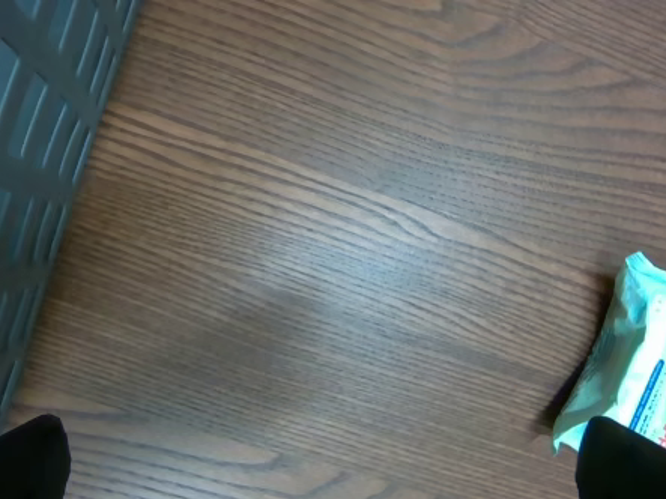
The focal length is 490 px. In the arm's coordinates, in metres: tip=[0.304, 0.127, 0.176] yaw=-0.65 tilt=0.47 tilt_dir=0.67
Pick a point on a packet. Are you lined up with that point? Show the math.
Packet: pixel (665, 329)
Going straight down, the gripper lands at: (273, 329)
Error right in the picture ≈ 0.219 m
Error up in the picture ≈ 0.001 m
Picture right, in the arm's axes = (cos(yaw), sin(yaw)) = (cos(-0.65), sin(-0.65)) = (0.796, -0.605)
Picture up, in the arm's axes = (-sin(yaw), cos(yaw)) = (0.605, 0.796)
Move = error right × picture right + error up × picture up = 0.219 × (0.796, -0.605) + 0.001 × (0.605, 0.796) = (0.175, -0.132) m
New position = tip + move = (0.304, 0.127) + (0.175, -0.132) = (0.479, -0.005) m
Distance to move = √(0.175² + (-0.132)²) = 0.219 m
Lined up (within 0.02 m)? 0.219 ≥ 0.02, so no
